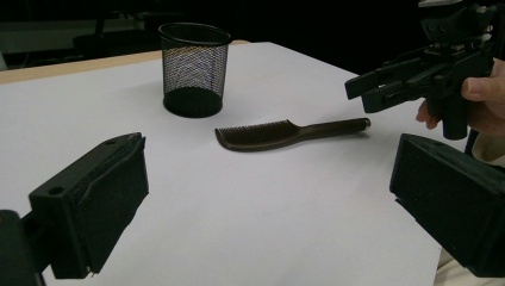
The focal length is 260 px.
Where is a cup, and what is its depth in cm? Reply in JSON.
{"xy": [203, 67], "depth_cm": 30.4}
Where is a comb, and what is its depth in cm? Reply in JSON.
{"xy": [267, 136], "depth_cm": 32.1}
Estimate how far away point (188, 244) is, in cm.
19.6
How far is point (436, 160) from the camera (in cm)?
7.6
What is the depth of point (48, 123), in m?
0.285
